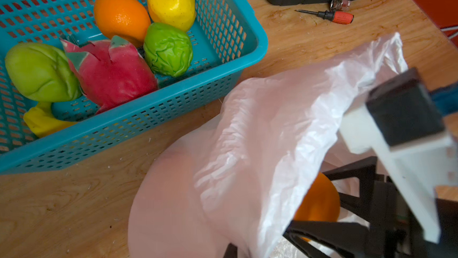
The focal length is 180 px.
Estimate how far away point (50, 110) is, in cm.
26.0
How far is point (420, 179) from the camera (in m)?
0.110
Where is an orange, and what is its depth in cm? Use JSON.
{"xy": [121, 16], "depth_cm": 25.8}
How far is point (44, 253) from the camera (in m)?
0.222
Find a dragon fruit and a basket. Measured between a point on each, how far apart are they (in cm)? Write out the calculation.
Dragon fruit: at (112, 71), depth ≈ 20.5 cm
Basket: at (228, 35), depth ≈ 27.3 cm
Gap across the image ≈ 14.9 cm
Depth gap = 27.3 − 20.5 = 6.8 cm
Total distance = √(gap across the image² + depth gap²) = √(14.9² + 6.8²) = 16.4 cm
